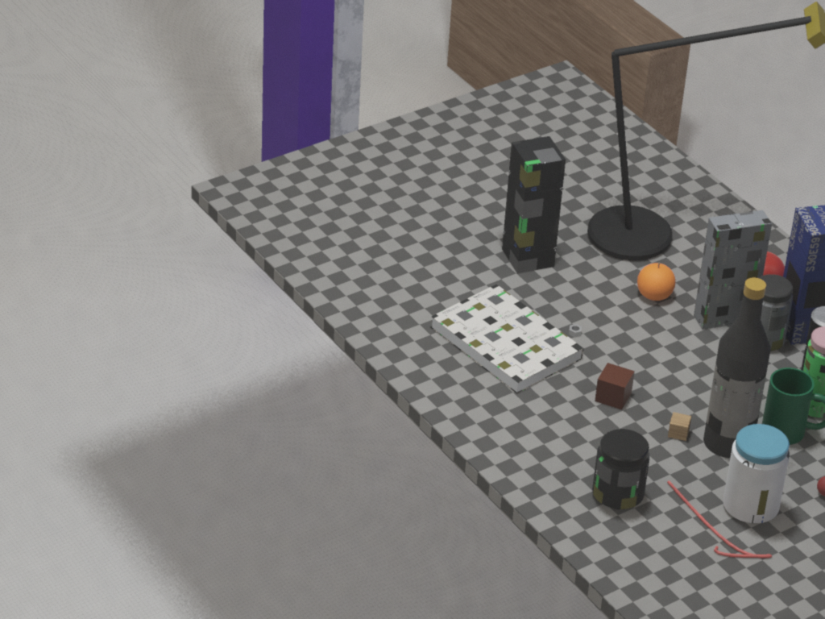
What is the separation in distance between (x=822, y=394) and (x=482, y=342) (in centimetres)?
52.9

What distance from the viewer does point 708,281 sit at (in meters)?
3.871

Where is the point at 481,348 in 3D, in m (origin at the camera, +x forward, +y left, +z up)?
(3.826, -0.107, -0.061)

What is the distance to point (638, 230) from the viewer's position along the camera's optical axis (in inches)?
161.35

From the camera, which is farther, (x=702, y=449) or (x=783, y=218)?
(x=783, y=218)

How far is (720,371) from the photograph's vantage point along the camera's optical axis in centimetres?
360.7

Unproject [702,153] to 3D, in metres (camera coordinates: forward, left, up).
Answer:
(5.771, -0.682, 0.366)

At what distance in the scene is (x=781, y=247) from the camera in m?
4.113

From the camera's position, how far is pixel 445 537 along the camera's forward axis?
4.702 metres

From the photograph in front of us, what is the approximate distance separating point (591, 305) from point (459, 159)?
44.8 cm

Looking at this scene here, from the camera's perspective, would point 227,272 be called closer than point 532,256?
No

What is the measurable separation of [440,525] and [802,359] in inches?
42.20

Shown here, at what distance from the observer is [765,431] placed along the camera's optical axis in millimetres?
3539

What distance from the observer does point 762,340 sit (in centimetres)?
357.2

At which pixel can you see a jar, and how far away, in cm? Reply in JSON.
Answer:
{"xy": [756, 474], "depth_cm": 351.0}

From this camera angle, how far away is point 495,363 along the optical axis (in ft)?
12.466

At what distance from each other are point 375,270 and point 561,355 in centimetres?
37.1

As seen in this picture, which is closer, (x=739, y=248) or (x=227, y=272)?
(x=739, y=248)
